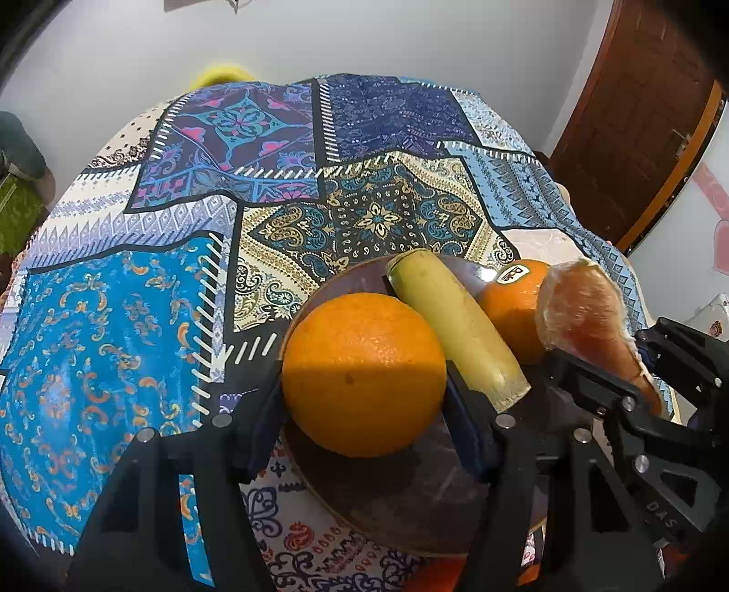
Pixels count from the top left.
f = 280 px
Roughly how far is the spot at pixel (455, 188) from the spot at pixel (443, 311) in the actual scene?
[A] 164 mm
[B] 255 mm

[A]

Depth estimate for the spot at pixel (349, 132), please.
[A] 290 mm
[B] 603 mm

[A]

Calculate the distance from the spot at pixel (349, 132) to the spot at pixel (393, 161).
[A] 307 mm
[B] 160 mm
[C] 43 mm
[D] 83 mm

[D]

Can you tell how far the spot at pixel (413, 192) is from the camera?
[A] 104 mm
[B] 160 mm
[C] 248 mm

[C]

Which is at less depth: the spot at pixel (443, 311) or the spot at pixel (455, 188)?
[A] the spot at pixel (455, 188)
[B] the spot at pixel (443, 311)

[B]

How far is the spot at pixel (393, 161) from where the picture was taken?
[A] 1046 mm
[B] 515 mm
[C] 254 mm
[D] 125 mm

[C]

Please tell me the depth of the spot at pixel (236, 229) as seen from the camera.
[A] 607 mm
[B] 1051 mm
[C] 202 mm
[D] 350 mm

[C]

